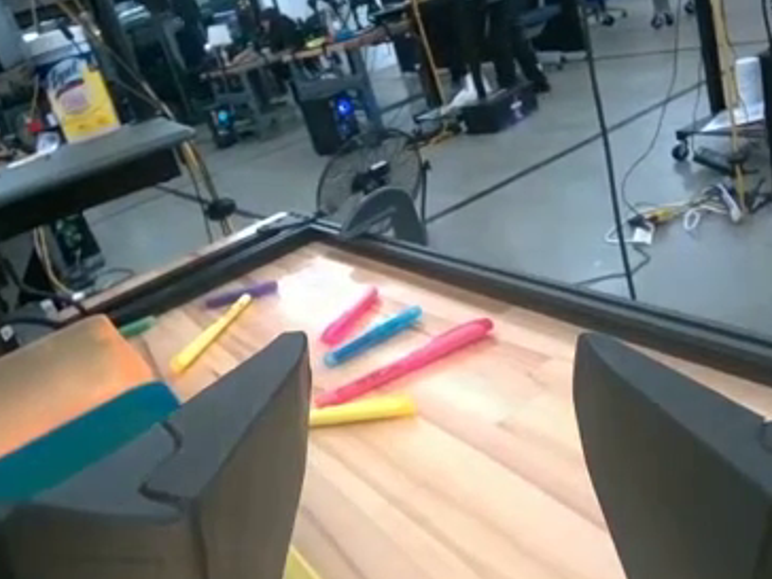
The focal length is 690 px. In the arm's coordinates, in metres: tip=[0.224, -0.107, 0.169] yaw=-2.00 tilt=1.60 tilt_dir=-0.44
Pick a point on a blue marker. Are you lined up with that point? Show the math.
Blue marker: pixel (399, 323)
Where the gripper would land if it went straight down: below the image
Gap right in the image ≈ -0.047 m
Gap up in the image ≈ 0.400 m
Image right, in the arm's axes = (cos(yaw), sin(yaw)) = (cos(-2.00), sin(-2.00)) = (-0.416, -0.909)
Image up, in the arm's axes = (-sin(yaw), cos(yaw)) = (0.909, -0.416)
Move = gap right × image right + gap up × image up = -0.047 × (-0.416, -0.909) + 0.400 × (0.909, -0.416) = (0.383, -0.124) m
New position = tip + move = (0.224, -0.107) + (0.383, -0.124) = (0.607, -0.231) m
Distance to move = √(0.383² + (-0.124)²) = 0.403 m
Lined up (within 0.02 m)? 0.403 ≥ 0.02, so no
